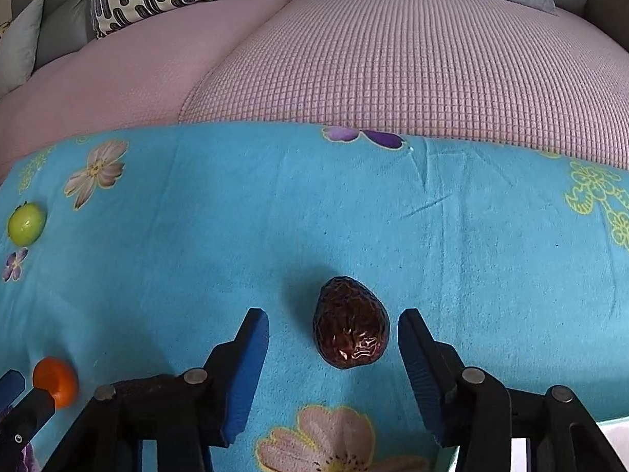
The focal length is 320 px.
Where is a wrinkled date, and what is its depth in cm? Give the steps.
Pixel: (350, 323)
Edges: (313, 322), (389, 322)
Size in pixels = 389 − 313 = 76 px
Physical size ≈ 3.3 cm
Distance from the camera = focal length × physical size ÷ size in pixels = 320 × 3.3 ÷ 76 = 13.9 cm
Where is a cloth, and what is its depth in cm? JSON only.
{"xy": [595, 279], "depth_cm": 14.0}
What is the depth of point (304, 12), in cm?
37.6
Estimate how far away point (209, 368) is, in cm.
8.2
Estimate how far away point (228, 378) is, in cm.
7.8
